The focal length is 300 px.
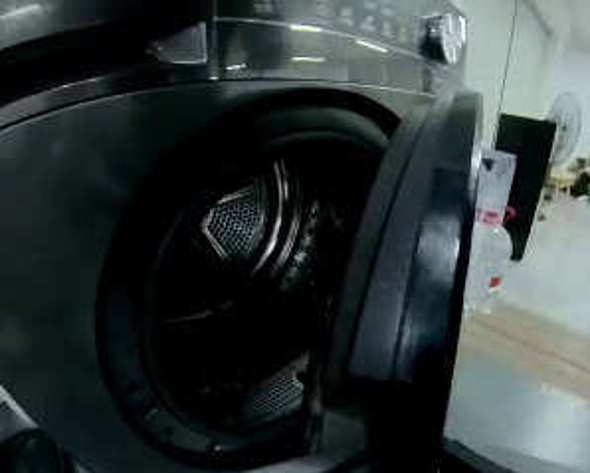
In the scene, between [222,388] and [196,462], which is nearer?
[196,462]

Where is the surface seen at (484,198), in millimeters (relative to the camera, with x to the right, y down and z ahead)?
(902, -225, 1287)

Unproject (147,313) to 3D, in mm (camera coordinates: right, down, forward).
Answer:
(-118, 55, 237)

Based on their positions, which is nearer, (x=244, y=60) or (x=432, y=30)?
(x=244, y=60)

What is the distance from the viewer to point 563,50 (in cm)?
342.2

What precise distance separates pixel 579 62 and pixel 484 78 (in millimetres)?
3187

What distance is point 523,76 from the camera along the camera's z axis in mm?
3088

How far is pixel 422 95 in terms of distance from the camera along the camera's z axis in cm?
33.8

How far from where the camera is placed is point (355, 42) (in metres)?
0.26

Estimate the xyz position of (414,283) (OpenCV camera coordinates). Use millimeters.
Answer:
(39, 15, 93)

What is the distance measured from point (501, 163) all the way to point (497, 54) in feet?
6.77

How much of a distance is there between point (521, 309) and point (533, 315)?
73 mm

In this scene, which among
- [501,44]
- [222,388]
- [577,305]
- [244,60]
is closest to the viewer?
[244,60]

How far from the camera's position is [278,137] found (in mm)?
252

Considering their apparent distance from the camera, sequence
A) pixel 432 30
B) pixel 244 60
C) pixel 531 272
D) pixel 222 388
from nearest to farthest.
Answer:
pixel 244 60
pixel 432 30
pixel 222 388
pixel 531 272

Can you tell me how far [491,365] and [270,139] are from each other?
1.11 m

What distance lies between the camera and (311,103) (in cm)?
25.8

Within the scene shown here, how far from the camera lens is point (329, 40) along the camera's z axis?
244mm

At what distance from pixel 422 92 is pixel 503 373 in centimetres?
103.6

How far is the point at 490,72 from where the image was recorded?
2.43 m

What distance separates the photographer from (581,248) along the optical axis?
1.89 m
